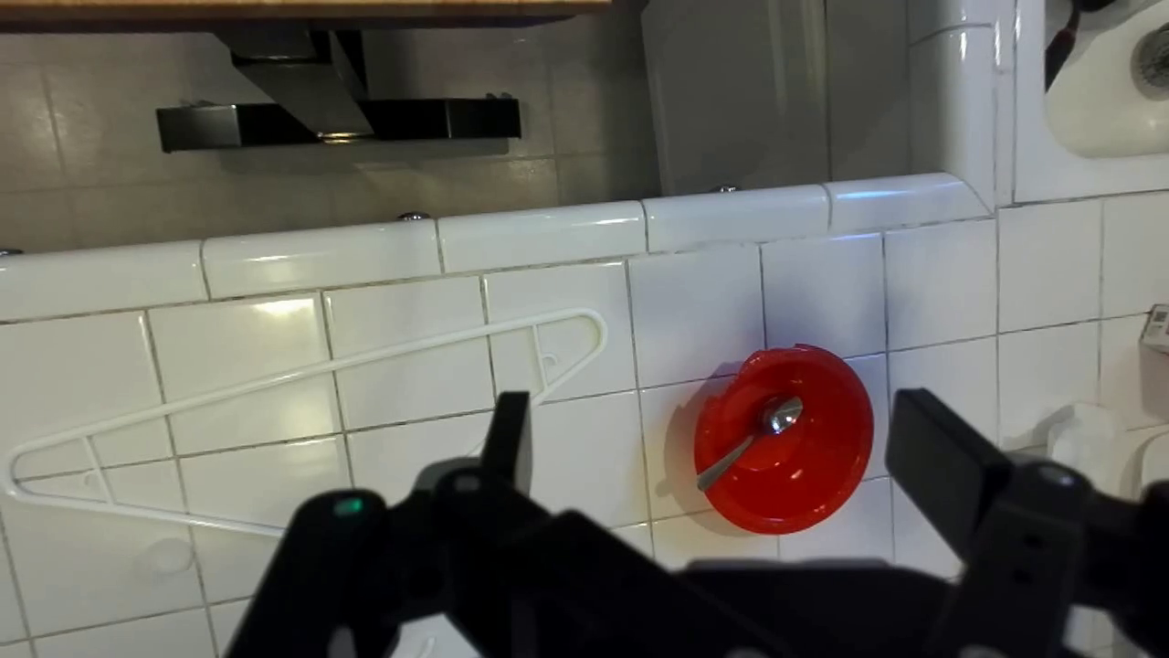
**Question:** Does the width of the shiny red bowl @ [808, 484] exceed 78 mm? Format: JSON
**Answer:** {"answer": true}

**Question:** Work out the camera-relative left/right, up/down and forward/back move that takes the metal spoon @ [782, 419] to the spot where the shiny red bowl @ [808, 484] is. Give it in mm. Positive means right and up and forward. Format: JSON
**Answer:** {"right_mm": 21, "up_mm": -53, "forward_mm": -2}

